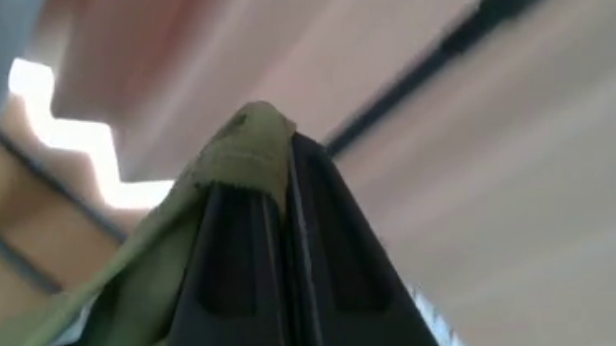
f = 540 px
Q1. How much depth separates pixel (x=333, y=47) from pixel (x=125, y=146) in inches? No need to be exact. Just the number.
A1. 11

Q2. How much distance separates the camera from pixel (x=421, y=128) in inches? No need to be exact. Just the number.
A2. 29

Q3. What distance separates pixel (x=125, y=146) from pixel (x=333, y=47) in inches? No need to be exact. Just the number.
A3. 19

